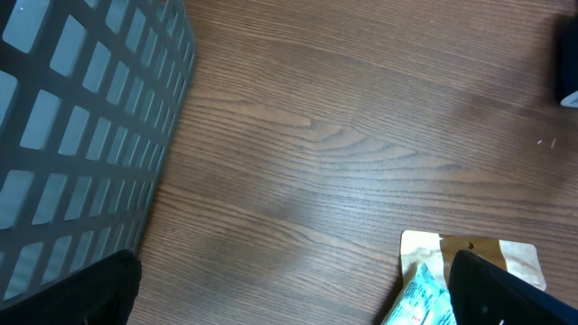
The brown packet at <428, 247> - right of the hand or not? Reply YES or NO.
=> YES
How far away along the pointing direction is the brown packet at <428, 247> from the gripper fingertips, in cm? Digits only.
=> 18.9
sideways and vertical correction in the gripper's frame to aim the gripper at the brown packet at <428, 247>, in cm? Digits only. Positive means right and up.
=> (15.9, -16.3)
